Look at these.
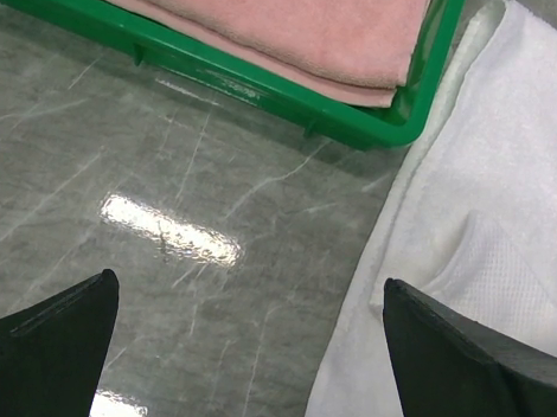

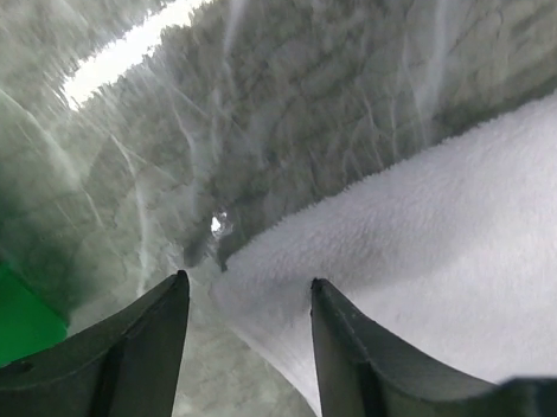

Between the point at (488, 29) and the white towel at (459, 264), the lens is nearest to the point at (488, 29).
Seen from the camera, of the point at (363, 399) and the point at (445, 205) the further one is the point at (445, 205).
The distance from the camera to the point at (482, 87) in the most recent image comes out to 0.132 m.
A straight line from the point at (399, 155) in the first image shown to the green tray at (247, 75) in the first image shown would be 0.138 m long.
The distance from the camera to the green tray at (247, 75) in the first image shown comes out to 0.275 m.
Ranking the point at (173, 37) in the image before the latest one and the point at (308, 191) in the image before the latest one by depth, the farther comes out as the point at (308, 191) in the image before the latest one.
